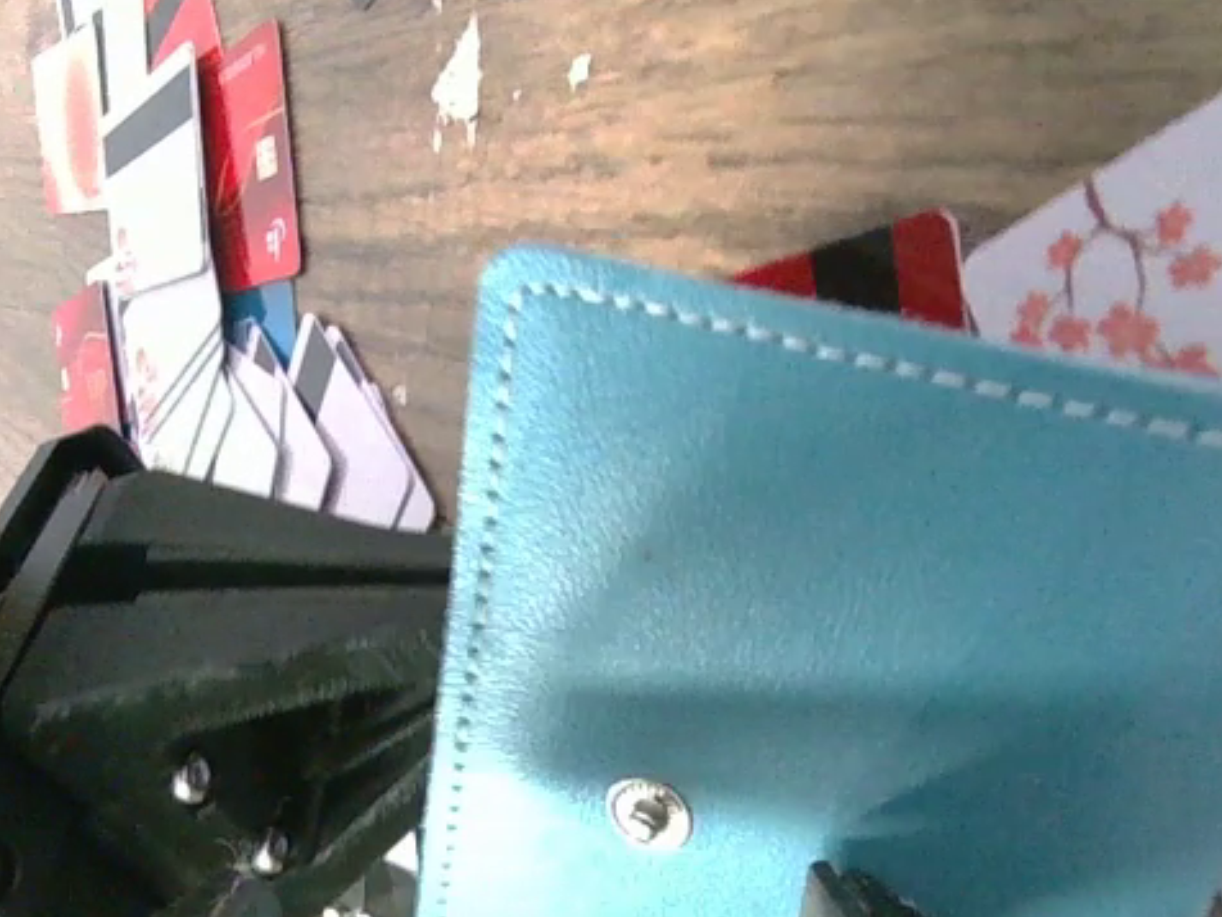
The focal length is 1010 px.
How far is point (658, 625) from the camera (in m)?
0.097
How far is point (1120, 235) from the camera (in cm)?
9.3
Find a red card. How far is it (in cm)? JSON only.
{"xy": [247, 116], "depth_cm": 23.3}
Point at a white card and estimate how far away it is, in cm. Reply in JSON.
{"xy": [422, 502], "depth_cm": 19.9}
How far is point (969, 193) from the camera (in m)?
0.104
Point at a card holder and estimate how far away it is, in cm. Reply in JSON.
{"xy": [953, 617], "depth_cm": 8.3}
